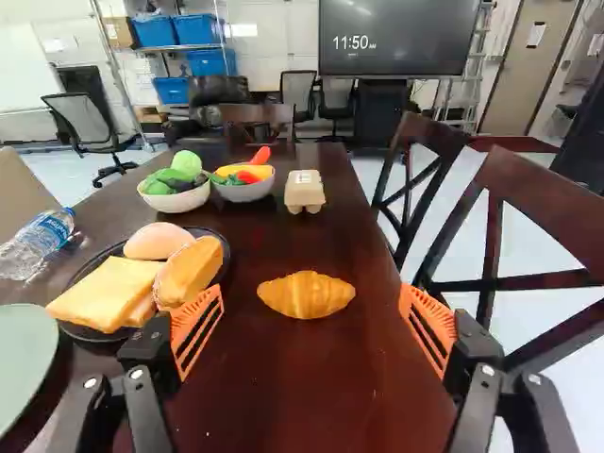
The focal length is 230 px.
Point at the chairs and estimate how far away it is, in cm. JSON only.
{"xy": [545, 200], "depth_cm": 37.5}
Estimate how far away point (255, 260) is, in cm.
42.7
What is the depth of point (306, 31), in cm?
305.7
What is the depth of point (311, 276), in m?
0.329
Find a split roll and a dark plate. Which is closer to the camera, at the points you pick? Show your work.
Split roll: at (189, 272), depth ≈ 32.7 cm
Dark plate: at (85, 331), depth ≈ 29.5 cm
Depths: 29.5 < 32.7
Answer: dark plate
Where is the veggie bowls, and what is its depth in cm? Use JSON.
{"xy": [176, 200], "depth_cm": 52.0}
